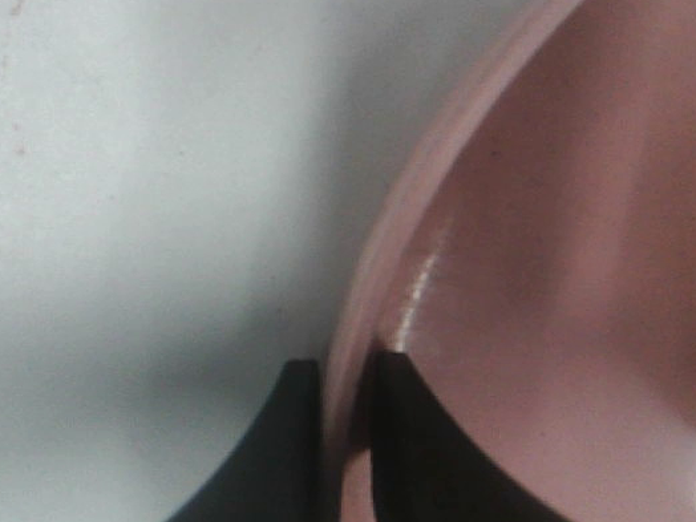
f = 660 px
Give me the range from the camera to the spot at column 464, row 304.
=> Around 12.5 centimetres.
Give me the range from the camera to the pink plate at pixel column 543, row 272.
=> Around 12.7 centimetres.
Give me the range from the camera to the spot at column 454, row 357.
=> Around 12.7 centimetres.
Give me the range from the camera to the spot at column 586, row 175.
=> Around 12.4 centimetres.
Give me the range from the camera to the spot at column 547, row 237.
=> Around 12.5 centimetres.
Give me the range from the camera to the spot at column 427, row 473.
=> Around 8.3 centimetres.
